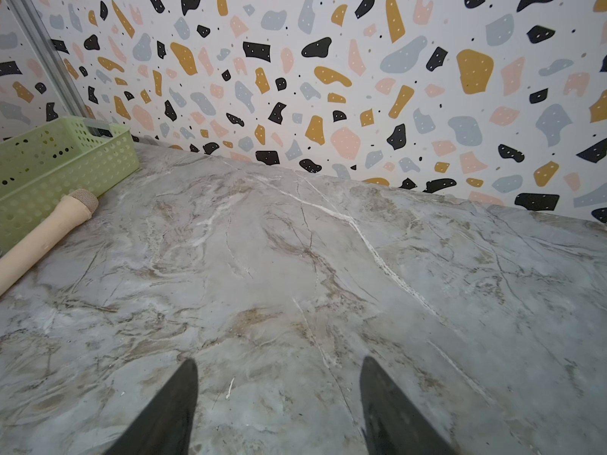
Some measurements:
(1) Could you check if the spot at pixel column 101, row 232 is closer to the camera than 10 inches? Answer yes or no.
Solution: No.
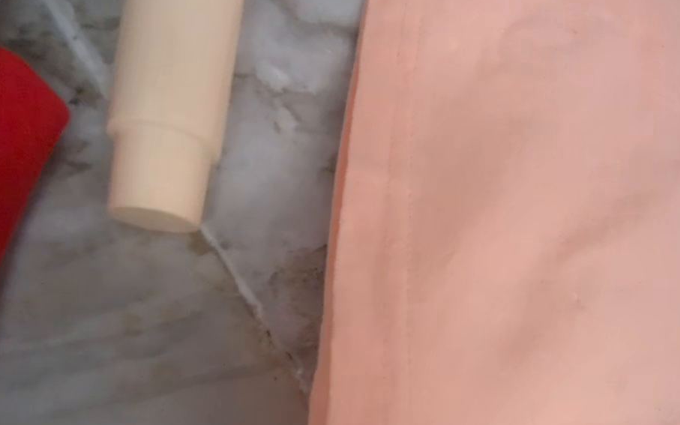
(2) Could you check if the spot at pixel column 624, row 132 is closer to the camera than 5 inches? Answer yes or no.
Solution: No.
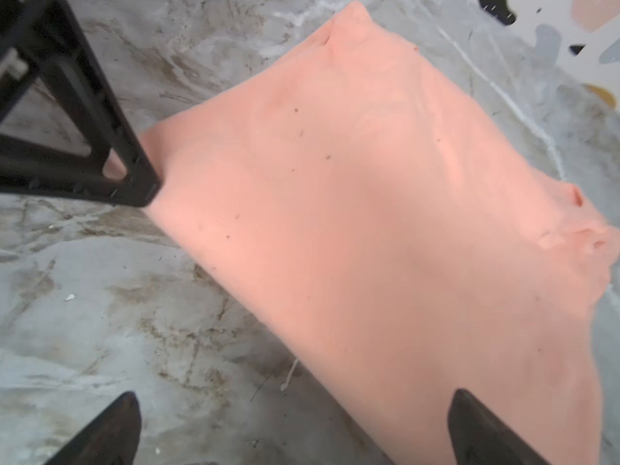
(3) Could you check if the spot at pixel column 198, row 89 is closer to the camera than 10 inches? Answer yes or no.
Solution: Yes.
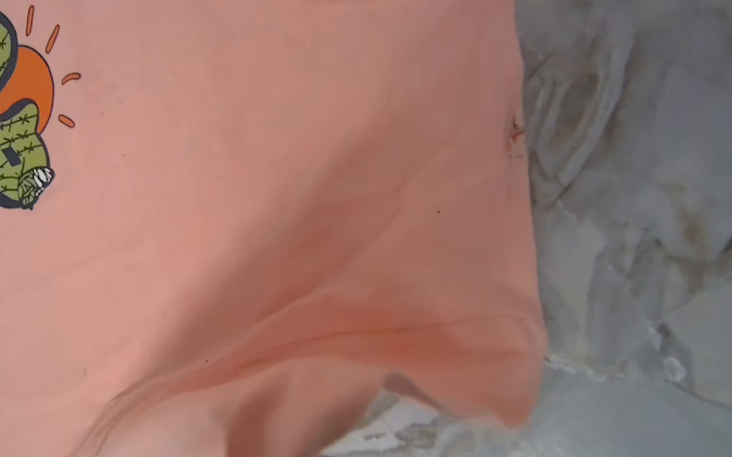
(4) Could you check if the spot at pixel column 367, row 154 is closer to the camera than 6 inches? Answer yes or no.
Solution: No.
